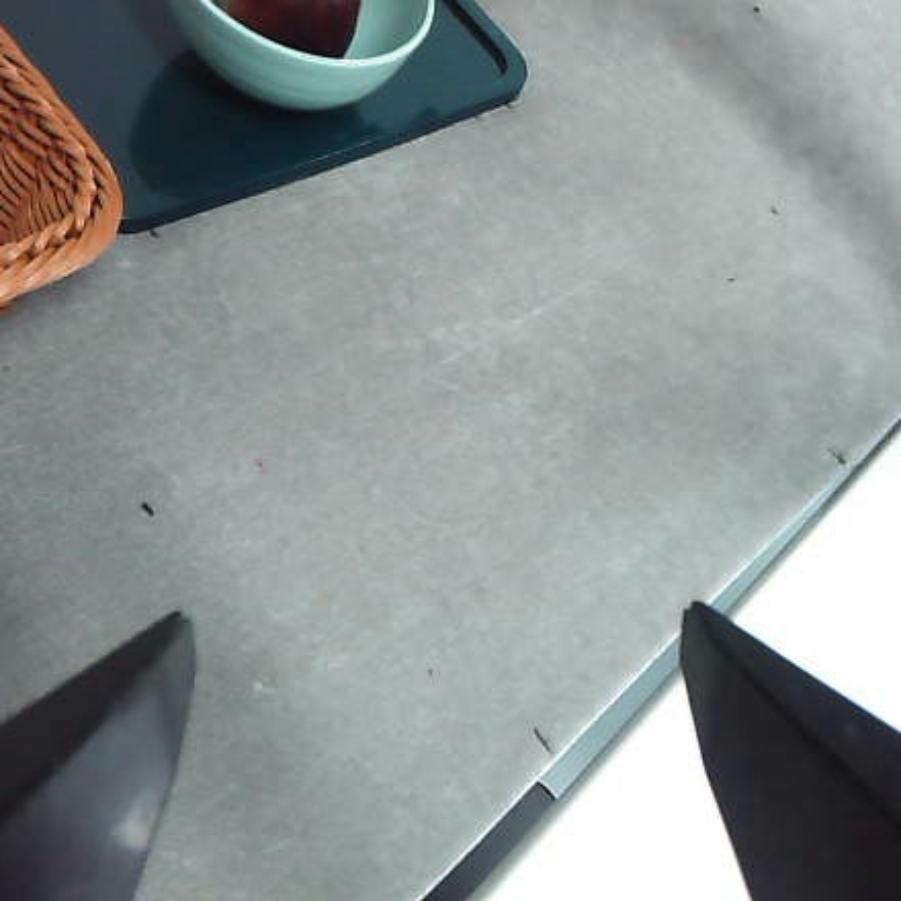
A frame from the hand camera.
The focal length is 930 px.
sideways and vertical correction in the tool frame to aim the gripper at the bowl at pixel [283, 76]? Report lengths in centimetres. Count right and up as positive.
[-6.7, 6.6]

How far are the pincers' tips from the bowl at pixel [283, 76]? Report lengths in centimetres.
32.1

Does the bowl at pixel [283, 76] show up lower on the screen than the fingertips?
no

